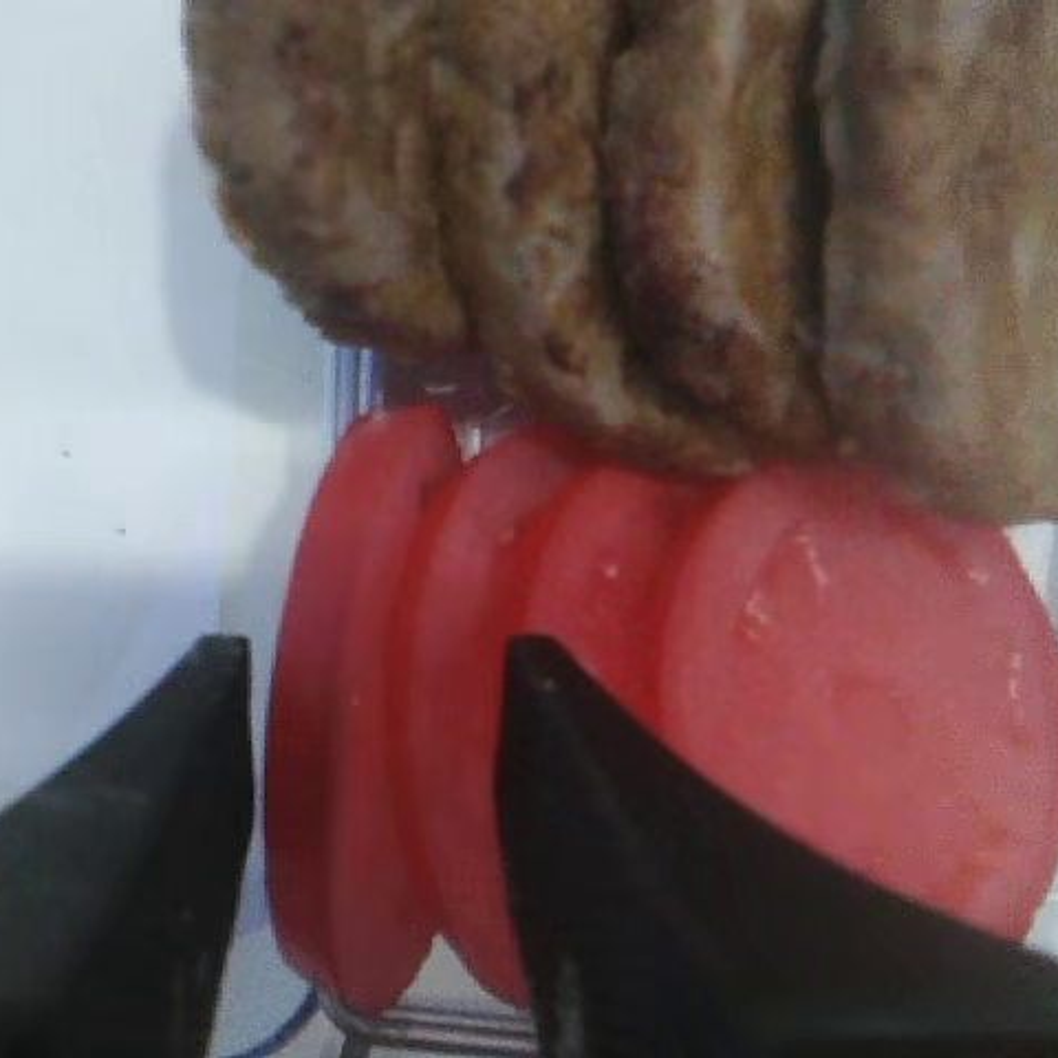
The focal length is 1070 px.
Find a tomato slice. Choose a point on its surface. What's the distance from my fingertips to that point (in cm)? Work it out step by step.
Where the fingertips would meet: at (374, 716), depth: about 12.2 cm
Tomato slice: at (355, 924), depth: about 12.4 cm
Forward = object depth - fingertip depth = 12.4 - 12.2 = 0.2 cm
Right of the fingertips: about -0.2 cm
Down from the fingertips: about 2.4 cm
Distance = sqrt(forward^2 + right^2 + down^2) = sqrt(0.2^2 + (-0.2)^2 + 2.4^2) = 2.4 cm
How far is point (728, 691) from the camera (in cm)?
14.3
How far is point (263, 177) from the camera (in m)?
0.108
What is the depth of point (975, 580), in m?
0.166
